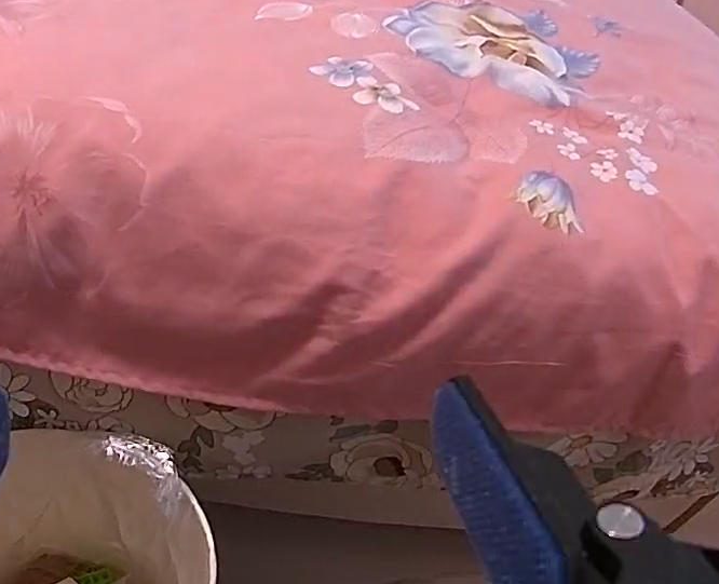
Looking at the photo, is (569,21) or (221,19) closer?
(221,19)

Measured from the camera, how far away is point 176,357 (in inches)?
16.37

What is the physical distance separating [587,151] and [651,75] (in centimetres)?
25.7

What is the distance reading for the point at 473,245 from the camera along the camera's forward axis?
0.404 meters

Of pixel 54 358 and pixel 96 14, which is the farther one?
pixel 96 14

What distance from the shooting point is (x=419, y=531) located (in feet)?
2.696

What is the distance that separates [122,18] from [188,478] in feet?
1.279

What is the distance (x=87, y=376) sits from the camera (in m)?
0.420

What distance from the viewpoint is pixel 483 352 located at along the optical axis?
420 mm

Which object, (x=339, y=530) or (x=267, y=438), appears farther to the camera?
(x=339, y=530)

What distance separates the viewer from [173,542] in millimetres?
523

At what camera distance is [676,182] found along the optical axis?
486mm

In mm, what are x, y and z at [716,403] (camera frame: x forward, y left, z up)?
(468, -288, -93)

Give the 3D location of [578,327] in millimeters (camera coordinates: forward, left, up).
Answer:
(422, -145, -25)

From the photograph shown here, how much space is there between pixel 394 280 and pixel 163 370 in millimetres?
162

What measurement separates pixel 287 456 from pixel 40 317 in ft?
0.718

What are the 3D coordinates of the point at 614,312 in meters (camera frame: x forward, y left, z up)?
(0.423, -0.172, -0.017)

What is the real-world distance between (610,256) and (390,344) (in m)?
0.159

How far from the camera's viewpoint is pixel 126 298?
15.48 inches

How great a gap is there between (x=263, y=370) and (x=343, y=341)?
0.187ft

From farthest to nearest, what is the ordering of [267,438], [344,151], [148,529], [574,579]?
1. [148,529]
2. [267,438]
3. [344,151]
4. [574,579]

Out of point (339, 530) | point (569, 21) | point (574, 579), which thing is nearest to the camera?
point (574, 579)

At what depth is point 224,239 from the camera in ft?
1.265
